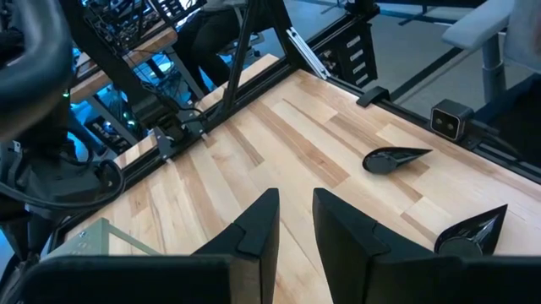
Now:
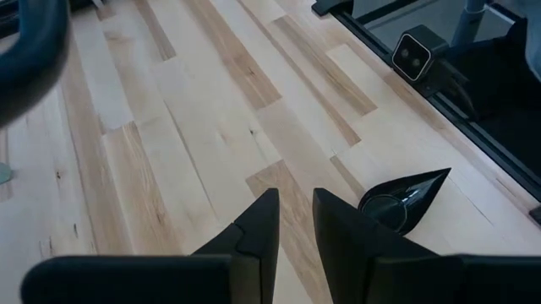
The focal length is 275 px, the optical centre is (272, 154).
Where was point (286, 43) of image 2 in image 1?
[342, 134]
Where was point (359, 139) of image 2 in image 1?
[421, 195]
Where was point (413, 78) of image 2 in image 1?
[453, 138]
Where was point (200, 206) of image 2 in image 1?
[306, 269]
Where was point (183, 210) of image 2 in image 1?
[293, 274]
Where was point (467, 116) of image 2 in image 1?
[514, 158]
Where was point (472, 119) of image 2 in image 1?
[521, 159]
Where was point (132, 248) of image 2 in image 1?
out of view
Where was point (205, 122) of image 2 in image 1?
[296, 205]
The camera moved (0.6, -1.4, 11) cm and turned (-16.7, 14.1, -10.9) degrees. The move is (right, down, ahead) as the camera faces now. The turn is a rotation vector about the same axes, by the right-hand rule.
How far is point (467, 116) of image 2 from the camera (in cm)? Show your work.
Match in image 1: (514, 158)
Lens distortion: small
With the camera's turn undone = (514, 158) rotated by (16.7, -14.1, 10.9) degrees = (419, 116)
Disparity in x = 419 - 467 = -48 px
Pixels from centre = 419 - 272 = 147 px
Depth = (focal length * move right - pixels from centre * move ahead) / disparity = (275 * 0.6 - 147 * 11) / (-48) = (165 - 1617) / (-48) = -1452 / (-48) = 30.2 cm
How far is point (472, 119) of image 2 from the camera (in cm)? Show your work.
Match in image 1: (521, 159)
Lens distortion: small
With the camera's turn undone = (521, 159) rotated by (16.7, -14.1, 10.9) degrees = (424, 118)
Disparity in x = 424 - 472 = -48 px
Pixels from centre = 424 - 272 = 152 px
Depth = (focal length * move right - pixels from centre * move ahead) / disparity = (275 * 0.6 - 152 * 11) / (-48) = (165 - 1672) / (-48) = -1507 / (-48) = 31.4 cm
